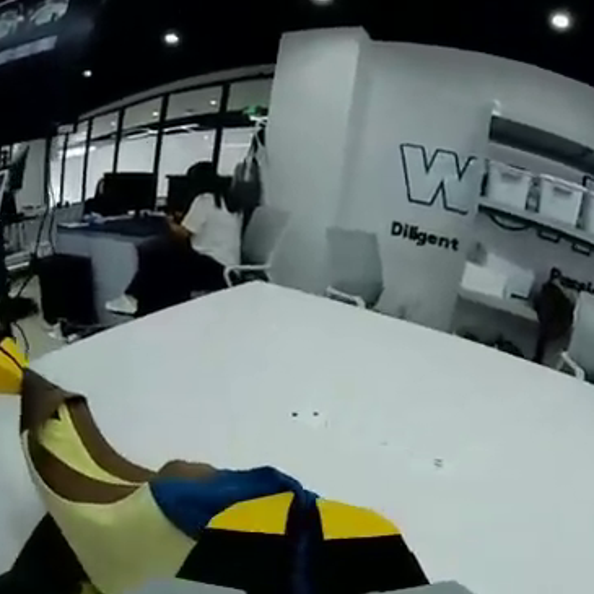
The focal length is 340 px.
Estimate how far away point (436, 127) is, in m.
2.016
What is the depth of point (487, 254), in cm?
186.5
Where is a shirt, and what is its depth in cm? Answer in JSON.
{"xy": [214, 227], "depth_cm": 192.6}
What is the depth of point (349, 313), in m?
0.987
